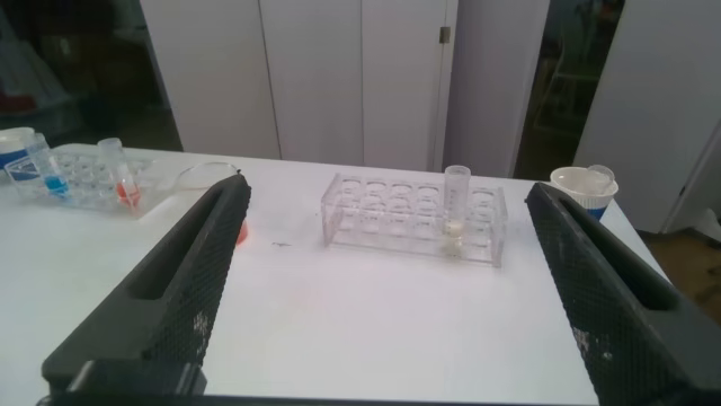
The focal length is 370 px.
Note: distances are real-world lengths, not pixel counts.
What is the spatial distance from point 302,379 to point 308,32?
4.299ft

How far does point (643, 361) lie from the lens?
0.071 m

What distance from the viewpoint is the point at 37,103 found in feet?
9.665

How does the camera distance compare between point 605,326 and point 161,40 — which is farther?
point 161,40

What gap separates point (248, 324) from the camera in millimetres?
406

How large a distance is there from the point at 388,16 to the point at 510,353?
1.111 metres

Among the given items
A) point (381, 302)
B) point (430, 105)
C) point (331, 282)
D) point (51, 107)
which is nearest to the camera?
point (381, 302)

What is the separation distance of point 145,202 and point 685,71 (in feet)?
5.476

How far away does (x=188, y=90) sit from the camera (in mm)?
1407

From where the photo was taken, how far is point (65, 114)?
10.128 feet

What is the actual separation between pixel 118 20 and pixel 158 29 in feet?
8.494

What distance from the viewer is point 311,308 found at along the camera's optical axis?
42.3 cm

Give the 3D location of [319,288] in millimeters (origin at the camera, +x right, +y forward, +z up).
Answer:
(-47, 450, -99)

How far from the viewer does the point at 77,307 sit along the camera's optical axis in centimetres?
43.4

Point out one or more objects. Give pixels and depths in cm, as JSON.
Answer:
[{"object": "white tube", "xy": [455, 209], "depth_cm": 45.6}]

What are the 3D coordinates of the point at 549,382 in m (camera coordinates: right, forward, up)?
(0.177, 0.336, -0.162)

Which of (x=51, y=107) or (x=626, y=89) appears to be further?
(x=51, y=107)

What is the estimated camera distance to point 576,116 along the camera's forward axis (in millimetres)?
2608
